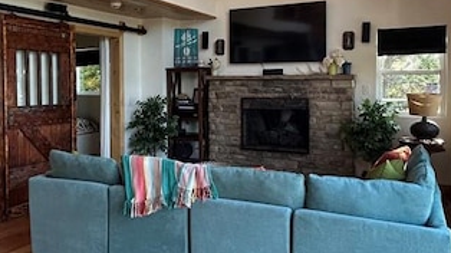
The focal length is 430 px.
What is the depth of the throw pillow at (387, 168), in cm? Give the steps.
Edge pixels: (369, 170), (406, 172)
Actual size ≈ 22.3 cm
Apparent size = √((406 − 369)² + (172 − 170)²) = 37 px
Depth = focal length × actual size ÷ apparent size = 430 × 22.3 ÷ 37 = 259.2 cm
